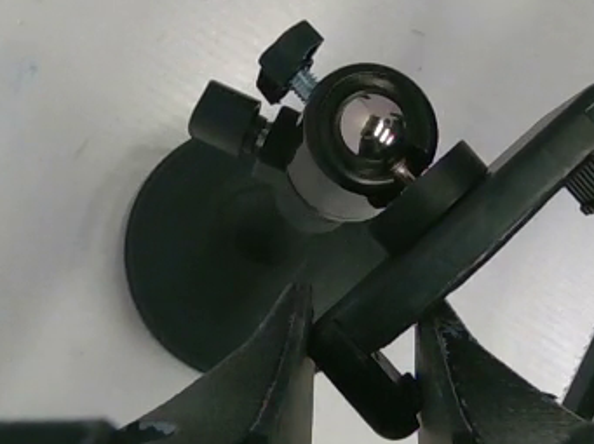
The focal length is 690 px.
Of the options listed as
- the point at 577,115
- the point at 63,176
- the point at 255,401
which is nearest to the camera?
the point at 255,401

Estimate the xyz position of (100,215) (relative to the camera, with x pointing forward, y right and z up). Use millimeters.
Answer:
(293, -80, 3)

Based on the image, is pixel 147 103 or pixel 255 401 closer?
pixel 255 401

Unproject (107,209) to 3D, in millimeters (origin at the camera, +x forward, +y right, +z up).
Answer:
(294, -78, 5)

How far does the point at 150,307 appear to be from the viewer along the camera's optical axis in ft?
0.95

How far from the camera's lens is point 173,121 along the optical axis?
0.30m

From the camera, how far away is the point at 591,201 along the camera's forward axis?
0.460 feet

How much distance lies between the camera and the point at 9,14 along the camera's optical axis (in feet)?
0.93

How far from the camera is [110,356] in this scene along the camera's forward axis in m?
0.29

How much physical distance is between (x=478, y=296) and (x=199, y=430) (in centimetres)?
27.9

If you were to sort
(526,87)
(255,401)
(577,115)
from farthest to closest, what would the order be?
(526,87) > (577,115) > (255,401)

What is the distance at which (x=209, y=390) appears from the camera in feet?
0.30

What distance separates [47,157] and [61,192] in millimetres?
15

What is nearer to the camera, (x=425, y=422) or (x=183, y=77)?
(x=425, y=422)

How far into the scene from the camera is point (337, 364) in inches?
4.87

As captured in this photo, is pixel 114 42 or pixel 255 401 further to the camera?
pixel 114 42

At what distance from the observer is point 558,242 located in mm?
346

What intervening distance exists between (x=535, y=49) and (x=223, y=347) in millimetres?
214

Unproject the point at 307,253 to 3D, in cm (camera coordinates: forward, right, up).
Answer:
(29.8, 0.5, -1.4)

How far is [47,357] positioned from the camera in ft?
0.95

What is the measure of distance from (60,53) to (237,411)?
24.2 cm

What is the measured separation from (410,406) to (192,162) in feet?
0.61

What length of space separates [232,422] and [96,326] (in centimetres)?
22.9
